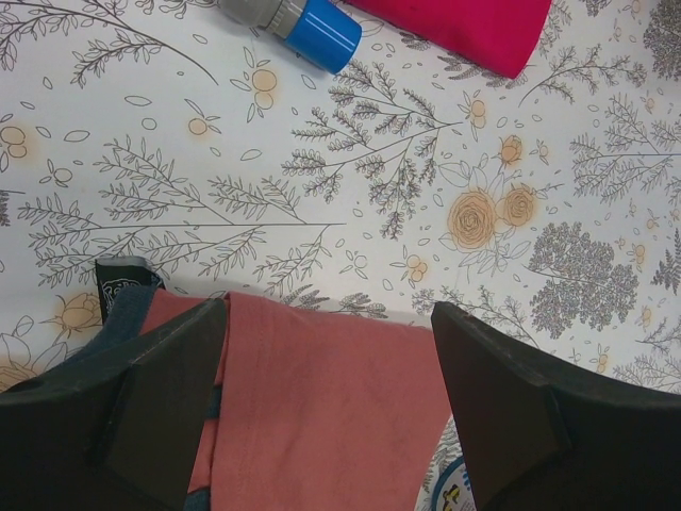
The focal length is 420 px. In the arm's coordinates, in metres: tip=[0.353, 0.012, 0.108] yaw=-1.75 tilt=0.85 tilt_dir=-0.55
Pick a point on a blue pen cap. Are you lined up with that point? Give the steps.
Blue pen cap: pixel (325, 36)
Where the gripper would land, going straight down: (267, 276)
Gap right in the picture ≈ 0.023 m
Gap up in the picture ≈ 0.120 m
Picture right, in the arm's axes = (cos(yaw), sin(yaw)) = (cos(-1.75), sin(-1.75)) = (-0.178, -0.984)
Picture up, in the arm's axes = (-sin(yaw), cos(yaw)) = (0.984, -0.178)
Move = gap right · picture right + gap up · picture up = 0.023 · (-0.178, -0.984) + 0.120 · (0.984, -0.178) = (0.114, -0.044) m
Goal = tip + move = (0.353, 0.012) + (0.114, -0.044) = (0.467, -0.032) m
Length of the move = √(0.114² + (-0.044)²) = 0.122 m
Lined up (within 0.02 m)? 0.122 ≥ 0.02, so no
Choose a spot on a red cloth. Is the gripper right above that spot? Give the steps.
Red cloth: pixel (334, 409)
Where the gripper would land, going straight down: (267, 276)
Gap right in the picture ≈ 0.033 m
Gap up in the picture ≈ -0.073 m
Picture right, in the arm's axes = (cos(yaw), sin(yaw)) = (cos(-1.75), sin(-1.75)) = (-0.178, -0.984)
Picture up, in the arm's axes = (-sin(yaw), cos(yaw)) = (0.984, -0.178)
Move = gap right · picture right + gap up · picture up = 0.033 · (-0.178, -0.984) + (-0.073) · (0.984, -0.178) = (-0.078, -0.019) m
Goal = tip + move = (0.353, 0.012) + (-0.078, -0.019) = (0.275, -0.007) m
Length of the move = √((-0.078)² + (-0.019)²) = 0.080 m
Lined up (within 0.02 m)? 0.080 ≥ 0.02, so no
